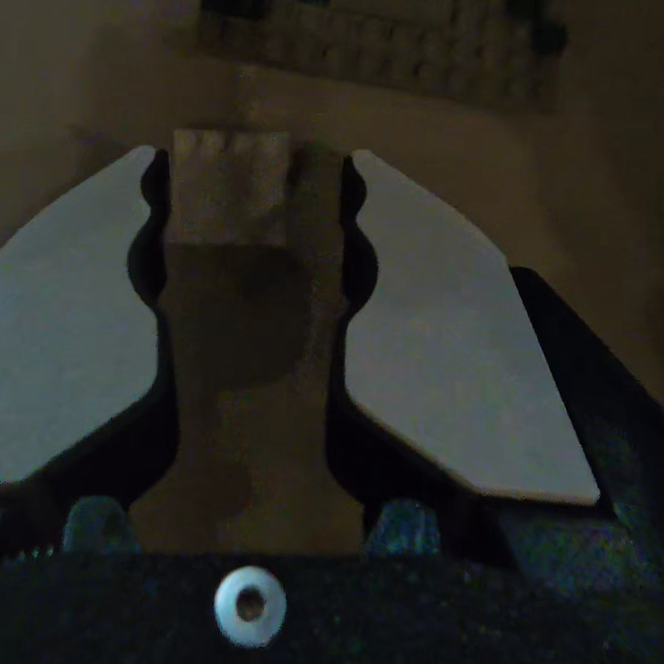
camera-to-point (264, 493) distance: 171 millimeters.
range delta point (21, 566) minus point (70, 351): -21 millimeters.
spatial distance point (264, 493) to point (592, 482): 112 millimeters.
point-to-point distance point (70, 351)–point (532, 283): 68 millimeters.
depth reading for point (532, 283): 95 millimeters.
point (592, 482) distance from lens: 72 millimeters.
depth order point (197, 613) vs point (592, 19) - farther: Point (592, 19).
